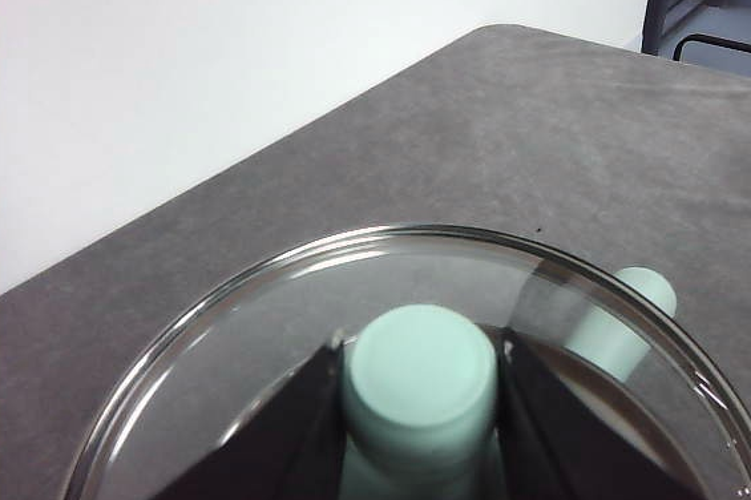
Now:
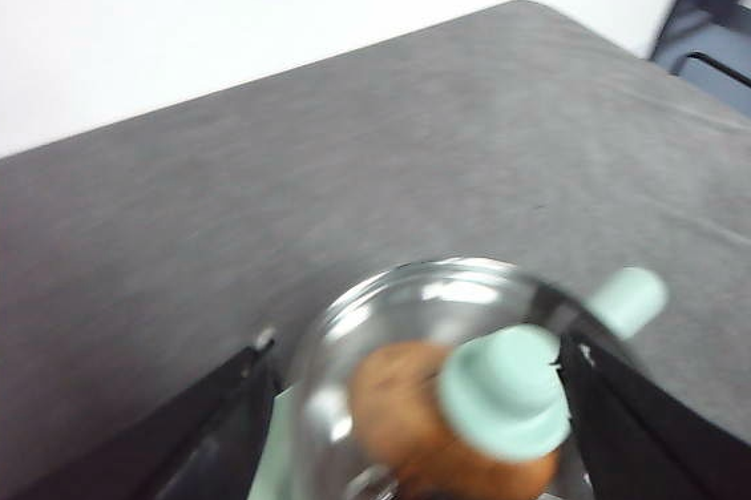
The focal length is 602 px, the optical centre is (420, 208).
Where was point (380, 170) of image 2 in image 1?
hidden
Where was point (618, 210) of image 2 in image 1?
[630, 211]
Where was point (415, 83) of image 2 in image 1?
[383, 135]
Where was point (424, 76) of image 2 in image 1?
[392, 126]
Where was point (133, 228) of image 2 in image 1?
[92, 363]
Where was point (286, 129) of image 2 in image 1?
[251, 217]
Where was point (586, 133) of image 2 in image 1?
[577, 139]
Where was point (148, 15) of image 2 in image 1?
[75, 137]
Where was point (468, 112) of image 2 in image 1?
[444, 150]
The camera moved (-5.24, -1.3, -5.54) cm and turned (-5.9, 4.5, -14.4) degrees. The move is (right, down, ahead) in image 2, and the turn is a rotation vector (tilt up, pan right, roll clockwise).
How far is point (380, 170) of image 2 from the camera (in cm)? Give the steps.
Match in image 1: hidden, so can't triangulate
Estimated depth ≈ 54.8 cm
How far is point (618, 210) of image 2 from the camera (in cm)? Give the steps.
Match in image 1: (630, 211)
Lens distortion: small
With the camera's turn undone = (630, 211) rotated by (5.9, -4.5, 14.4) degrees = (579, 195)
Shift in x = 579 - 618 = -39 px
Pixels from centre = 579 - 420 = 159 px
Depth = (focal length * move right - pixels from centre * move ahead) / shift = (602 * (-5.24) - 159 * (-5.54)) / (-39) = (-3154.48 - (-880.86)) / (-39) = -2273.62 / (-39) = 58.3 cm
